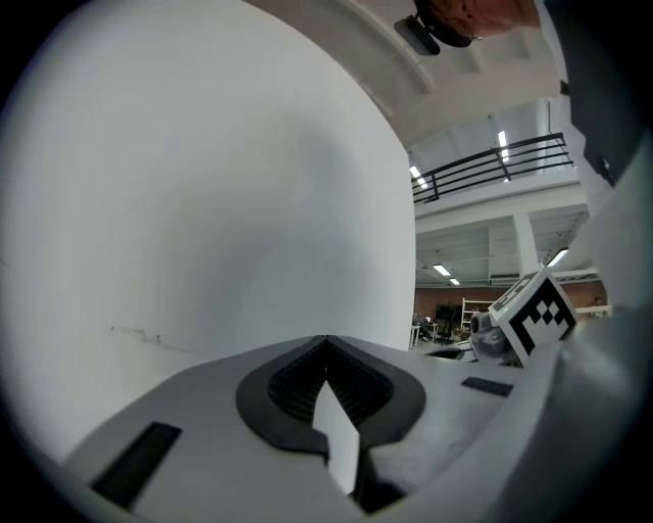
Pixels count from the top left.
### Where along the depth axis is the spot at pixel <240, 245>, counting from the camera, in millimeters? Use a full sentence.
The spot at pixel <240, 245> has a depth from the camera of 228 millimeters.

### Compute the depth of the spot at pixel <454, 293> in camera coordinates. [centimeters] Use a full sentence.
Seen from the camera, the spot at pixel <454, 293> lies at a depth of 529.9 centimeters.

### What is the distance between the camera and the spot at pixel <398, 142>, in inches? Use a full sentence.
The spot at pixel <398, 142> appears at a camera distance of 27.7 inches.

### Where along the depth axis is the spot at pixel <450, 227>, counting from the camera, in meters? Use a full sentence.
From the viewpoint of this photo, the spot at pixel <450, 227> is 1.916 meters away.

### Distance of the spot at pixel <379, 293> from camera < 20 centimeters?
No.

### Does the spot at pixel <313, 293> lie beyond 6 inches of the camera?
Yes.

